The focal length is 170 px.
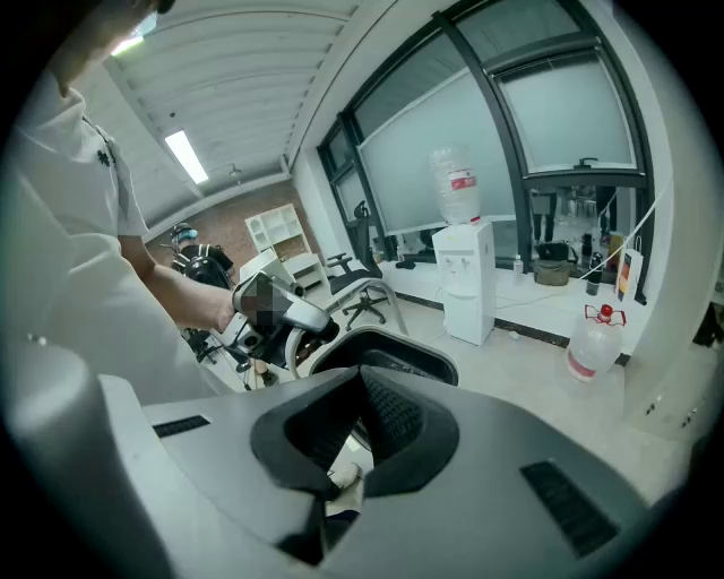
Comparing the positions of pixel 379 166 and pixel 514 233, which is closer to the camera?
pixel 514 233

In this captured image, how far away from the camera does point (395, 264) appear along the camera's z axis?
2.255 m

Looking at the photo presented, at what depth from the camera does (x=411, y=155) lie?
1.433 meters

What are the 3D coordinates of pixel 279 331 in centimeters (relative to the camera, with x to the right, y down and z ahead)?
(-10.0, 5.4, 19.3)

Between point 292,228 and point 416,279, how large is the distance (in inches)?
109.69

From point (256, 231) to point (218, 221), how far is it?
2.671 feet

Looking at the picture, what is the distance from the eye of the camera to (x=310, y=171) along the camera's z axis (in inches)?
99.45

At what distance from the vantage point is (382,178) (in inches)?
73.70

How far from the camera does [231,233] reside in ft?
9.244

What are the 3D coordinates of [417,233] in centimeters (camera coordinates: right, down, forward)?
(67.4, -64.8, 195.9)

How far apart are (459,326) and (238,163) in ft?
12.828

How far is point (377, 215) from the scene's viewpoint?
2.206 metres

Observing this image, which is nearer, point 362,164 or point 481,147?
point 481,147

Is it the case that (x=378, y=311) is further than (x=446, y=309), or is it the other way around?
(x=378, y=311)

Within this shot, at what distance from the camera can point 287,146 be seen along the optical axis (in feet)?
8.124

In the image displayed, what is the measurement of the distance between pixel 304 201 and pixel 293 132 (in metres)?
1.362

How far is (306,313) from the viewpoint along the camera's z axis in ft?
0.542
